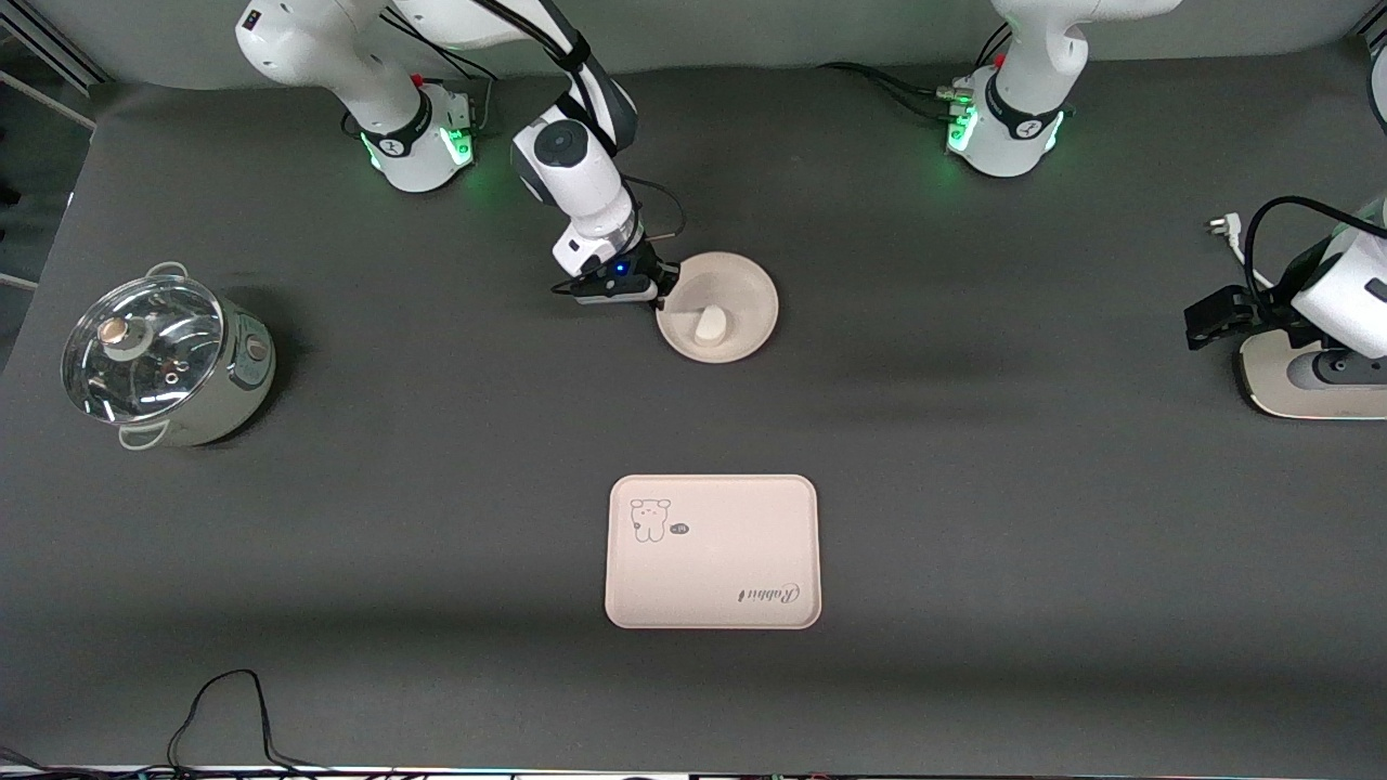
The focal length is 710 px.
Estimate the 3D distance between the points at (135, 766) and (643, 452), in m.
0.807
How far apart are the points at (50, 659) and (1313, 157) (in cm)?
215.4
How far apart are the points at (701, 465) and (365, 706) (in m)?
0.573
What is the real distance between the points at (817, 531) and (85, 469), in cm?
115.1
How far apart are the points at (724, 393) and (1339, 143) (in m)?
1.153
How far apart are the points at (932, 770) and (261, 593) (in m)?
0.970
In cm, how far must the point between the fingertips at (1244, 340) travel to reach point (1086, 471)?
40.7
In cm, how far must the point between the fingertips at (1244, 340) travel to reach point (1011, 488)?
41.5
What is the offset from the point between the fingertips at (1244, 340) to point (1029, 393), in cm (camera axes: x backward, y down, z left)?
-41.3, 5.3, 0.8
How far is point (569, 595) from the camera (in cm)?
101.4
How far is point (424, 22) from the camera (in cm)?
73.5
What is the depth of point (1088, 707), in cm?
93.3
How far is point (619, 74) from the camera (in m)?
1.339
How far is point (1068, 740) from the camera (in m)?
0.923
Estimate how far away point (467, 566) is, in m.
1.034
